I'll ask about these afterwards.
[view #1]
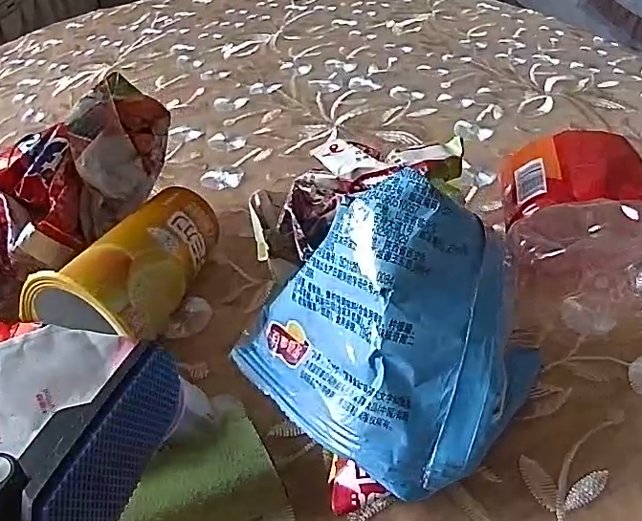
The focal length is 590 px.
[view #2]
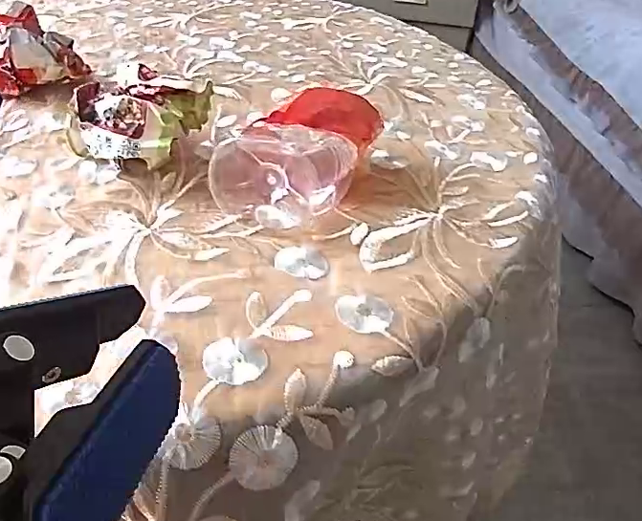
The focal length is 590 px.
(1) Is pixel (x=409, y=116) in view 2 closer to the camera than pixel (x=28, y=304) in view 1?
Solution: nope
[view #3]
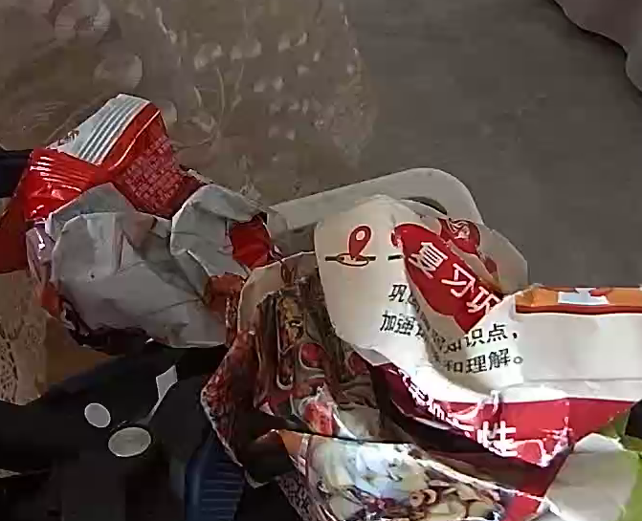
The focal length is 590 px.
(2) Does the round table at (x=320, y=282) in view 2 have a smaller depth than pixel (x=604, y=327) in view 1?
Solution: nope
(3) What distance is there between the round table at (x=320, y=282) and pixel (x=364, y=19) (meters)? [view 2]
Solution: 0.46 m
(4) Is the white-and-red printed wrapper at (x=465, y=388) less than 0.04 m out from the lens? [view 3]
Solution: nope
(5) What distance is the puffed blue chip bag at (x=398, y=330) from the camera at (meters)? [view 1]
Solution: 0.14 m
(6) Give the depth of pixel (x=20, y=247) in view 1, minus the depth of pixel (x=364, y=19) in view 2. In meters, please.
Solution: -0.42 m
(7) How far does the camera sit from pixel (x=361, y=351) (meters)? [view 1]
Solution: 0.15 m
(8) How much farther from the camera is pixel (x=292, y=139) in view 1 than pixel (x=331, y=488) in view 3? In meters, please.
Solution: 0.26 m
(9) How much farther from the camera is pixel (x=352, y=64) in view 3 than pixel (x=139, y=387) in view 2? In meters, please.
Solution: 0.38 m
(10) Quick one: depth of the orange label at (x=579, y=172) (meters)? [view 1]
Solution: 0.23 m
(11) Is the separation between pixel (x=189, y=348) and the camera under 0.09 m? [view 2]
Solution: nope
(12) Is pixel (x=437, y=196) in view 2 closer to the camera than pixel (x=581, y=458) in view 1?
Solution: nope
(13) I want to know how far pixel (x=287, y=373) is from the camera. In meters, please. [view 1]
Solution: 0.17 m
